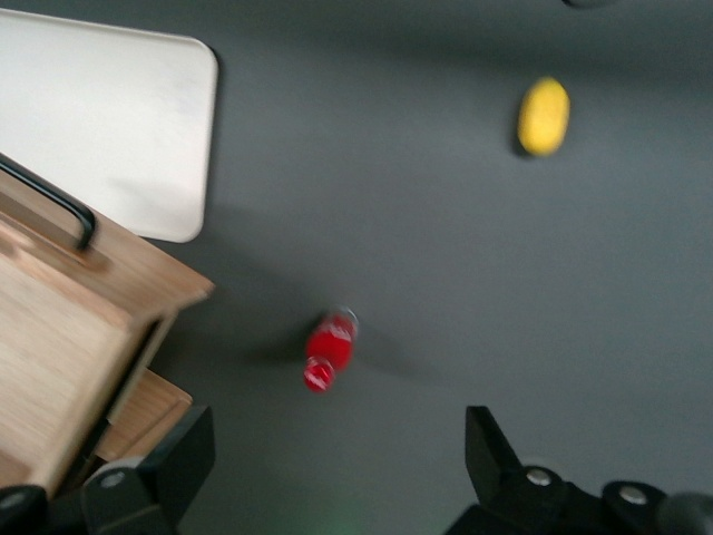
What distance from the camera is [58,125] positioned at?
0.59 metres

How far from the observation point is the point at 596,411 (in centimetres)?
62.3

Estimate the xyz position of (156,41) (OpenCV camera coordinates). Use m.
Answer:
(-0.272, -0.301, 0.565)

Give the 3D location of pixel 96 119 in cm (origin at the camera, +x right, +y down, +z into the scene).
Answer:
(-36.6, -20.5, 58.7)

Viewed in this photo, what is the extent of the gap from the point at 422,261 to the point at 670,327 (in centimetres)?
36.0

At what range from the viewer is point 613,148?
0.56 meters

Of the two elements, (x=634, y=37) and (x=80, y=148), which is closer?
(x=634, y=37)

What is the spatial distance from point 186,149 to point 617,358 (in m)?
0.67

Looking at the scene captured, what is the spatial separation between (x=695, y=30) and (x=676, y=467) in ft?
1.98

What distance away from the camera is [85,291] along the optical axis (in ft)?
0.97

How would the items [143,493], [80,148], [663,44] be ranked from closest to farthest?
1. [143,493]
2. [663,44]
3. [80,148]

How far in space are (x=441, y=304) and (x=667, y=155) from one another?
0.35 metres

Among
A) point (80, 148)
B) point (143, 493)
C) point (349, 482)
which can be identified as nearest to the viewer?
point (143, 493)

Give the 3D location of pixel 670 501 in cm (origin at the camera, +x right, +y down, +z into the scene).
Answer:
(6.3, 4.8, 8.8)

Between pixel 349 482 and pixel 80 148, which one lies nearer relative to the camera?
pixel 80 148

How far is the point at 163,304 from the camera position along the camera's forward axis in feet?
1.15

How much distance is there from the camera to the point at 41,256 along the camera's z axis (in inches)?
11.76

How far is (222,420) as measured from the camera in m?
0.66

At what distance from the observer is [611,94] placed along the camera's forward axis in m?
0.55

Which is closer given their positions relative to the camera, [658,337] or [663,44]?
[663,44]

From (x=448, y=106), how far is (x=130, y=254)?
1.369 ft

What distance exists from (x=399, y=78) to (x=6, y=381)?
557 millimetres

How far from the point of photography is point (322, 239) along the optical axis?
1.966 ft
